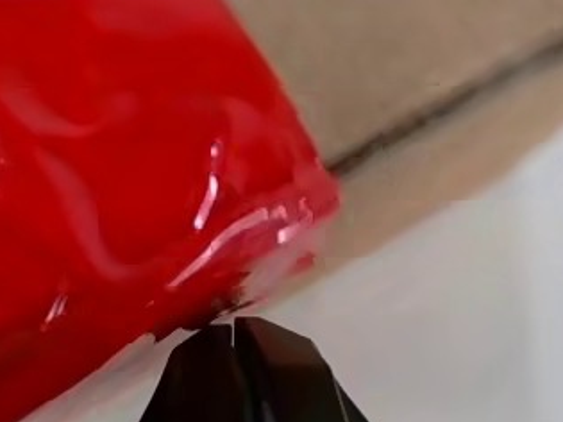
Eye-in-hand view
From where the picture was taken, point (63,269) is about 6.4 centimetres away.
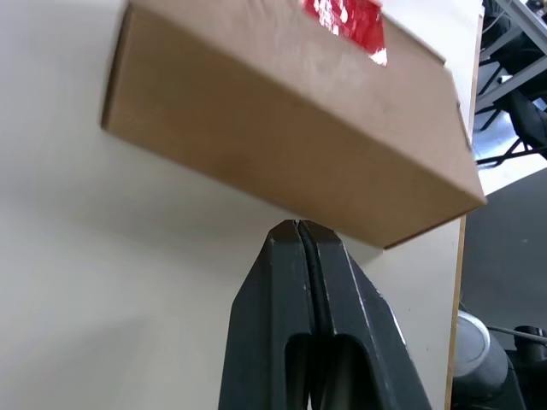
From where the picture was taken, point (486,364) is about 31.9 centimetres away.
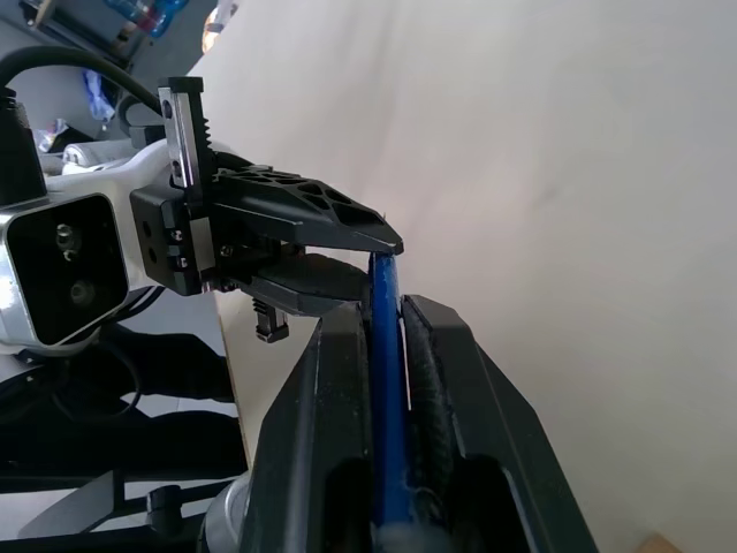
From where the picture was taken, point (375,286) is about 10.2 centimetres away.
